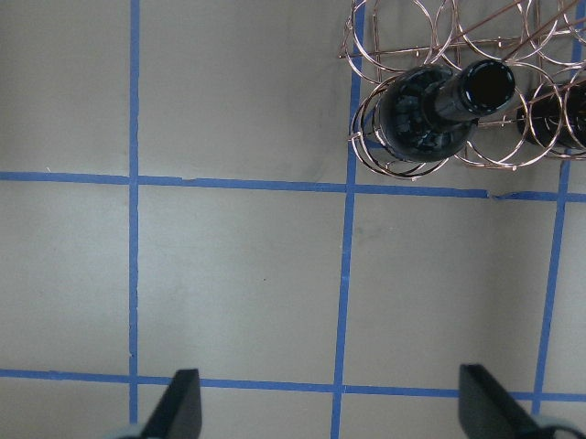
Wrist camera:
Along the gripper's pointing direction, would the wine at [432, 107] lie beyond a 260 mm advance?
A) Yes B) No
Answer: B
need to line up on the wine at [432, 107], how much each way
A) left: 76 mm, then up: 120 mm B) right: 76 mm, then down: 120 mm C) right: 76 mm, then up: 120 mm D) left: 76 mm, then down: 120 mm
Answer: C
